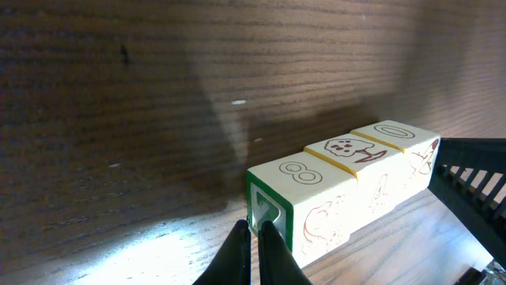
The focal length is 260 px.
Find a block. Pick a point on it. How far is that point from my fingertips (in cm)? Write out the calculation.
Where the fingertips would meet: at (252, 233), depth ≈ 9.5 cm
Block: at (301, 189), depth ≈ 8.6 cm
Forward = object depth − fingertip depth = 8.6 − 9.5 = -0.9 cm
Right of the fingertips ≈ 1.7 cm
Down from the fingertips ≈ -1.8 cm
Straight-line distance = √(forward² + right² + down²) = √((-0.9)² + 1.7² + (-1.8)²) = 2.6 cm
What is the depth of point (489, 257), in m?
0.491
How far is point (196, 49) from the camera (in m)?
0.078
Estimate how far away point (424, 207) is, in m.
0.224
